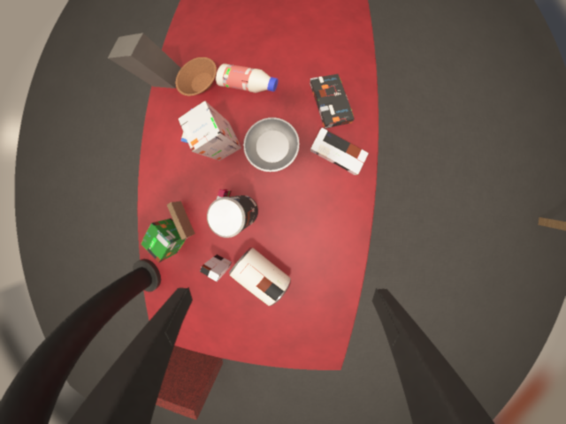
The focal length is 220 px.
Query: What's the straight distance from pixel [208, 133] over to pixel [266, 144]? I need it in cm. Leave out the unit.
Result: 14.6
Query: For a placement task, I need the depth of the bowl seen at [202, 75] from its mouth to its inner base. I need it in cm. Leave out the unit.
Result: 3.6
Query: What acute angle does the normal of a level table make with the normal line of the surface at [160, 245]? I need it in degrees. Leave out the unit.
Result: 0
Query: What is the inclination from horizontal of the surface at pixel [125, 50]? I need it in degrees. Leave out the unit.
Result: 1
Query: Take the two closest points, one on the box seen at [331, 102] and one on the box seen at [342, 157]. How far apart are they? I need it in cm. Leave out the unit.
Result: 0.9
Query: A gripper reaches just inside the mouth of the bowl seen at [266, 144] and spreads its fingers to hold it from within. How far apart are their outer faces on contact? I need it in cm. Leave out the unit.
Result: 10.5
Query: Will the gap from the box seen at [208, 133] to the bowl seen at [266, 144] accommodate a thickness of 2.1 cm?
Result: nope
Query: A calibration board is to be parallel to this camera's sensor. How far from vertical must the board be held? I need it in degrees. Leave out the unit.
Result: 83
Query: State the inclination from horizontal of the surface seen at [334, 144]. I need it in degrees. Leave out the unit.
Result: 0
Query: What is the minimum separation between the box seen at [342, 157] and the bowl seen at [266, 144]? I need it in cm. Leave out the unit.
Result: 2.3
